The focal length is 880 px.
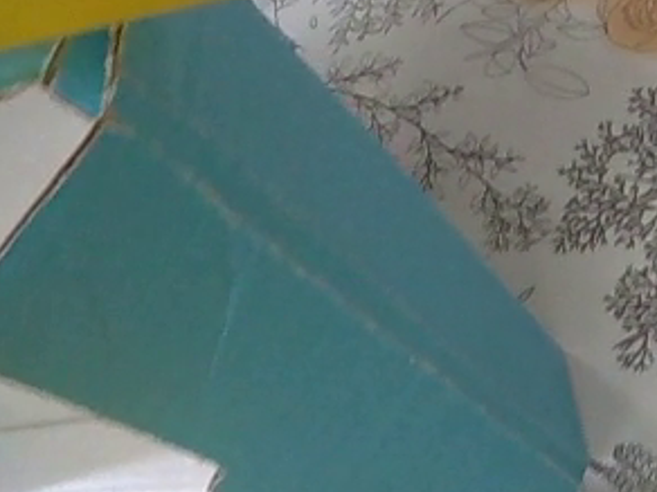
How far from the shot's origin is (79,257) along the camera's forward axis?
3.39 inches

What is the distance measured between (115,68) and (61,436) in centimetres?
19.8

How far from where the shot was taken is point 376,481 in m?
0.12

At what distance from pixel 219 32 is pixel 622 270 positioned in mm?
118

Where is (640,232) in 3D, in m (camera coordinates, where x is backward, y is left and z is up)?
(-0.185, -0.068, 0.003)

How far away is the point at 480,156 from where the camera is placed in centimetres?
22.1

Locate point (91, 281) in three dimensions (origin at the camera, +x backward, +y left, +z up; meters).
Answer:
(-0.088, 0.023, -0.003)

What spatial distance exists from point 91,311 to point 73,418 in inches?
7.11

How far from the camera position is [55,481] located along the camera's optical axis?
0.821ft

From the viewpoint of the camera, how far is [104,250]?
0.09 metres

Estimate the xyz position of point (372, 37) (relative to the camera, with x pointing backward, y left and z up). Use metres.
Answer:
(-0.266, -0.014, 0.063)

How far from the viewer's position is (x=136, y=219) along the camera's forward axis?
8.7cm

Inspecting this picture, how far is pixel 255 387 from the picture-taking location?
0.10m

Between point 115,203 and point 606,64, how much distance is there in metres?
0.16

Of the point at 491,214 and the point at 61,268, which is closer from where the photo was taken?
the point at 61,268

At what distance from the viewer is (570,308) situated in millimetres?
187

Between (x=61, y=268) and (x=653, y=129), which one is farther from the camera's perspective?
(x=653, y=129)

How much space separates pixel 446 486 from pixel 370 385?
2.7 cm

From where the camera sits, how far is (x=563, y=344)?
0.18m
